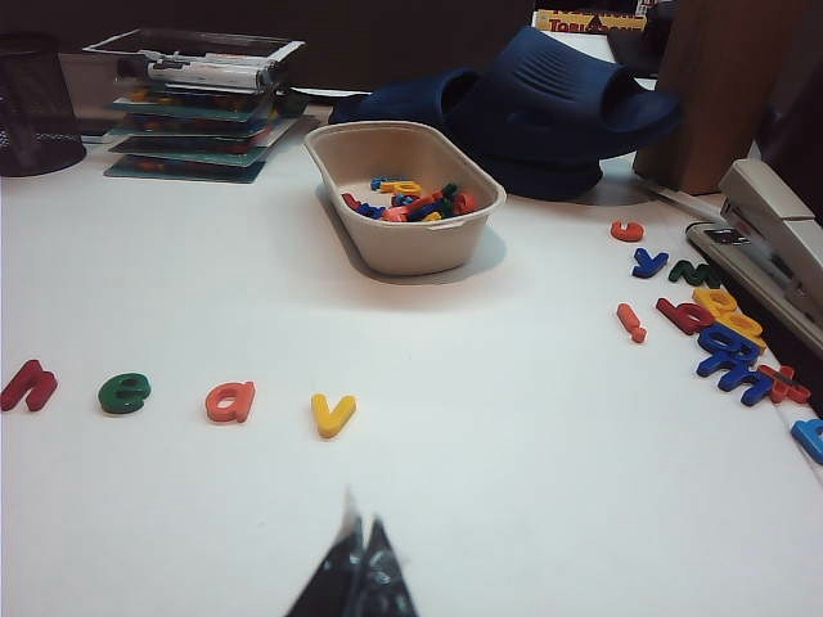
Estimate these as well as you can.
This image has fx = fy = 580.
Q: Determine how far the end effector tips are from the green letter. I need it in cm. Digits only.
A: 23.8
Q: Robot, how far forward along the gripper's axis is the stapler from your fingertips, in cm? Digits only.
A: 28.6
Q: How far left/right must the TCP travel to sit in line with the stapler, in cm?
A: 22.7 right
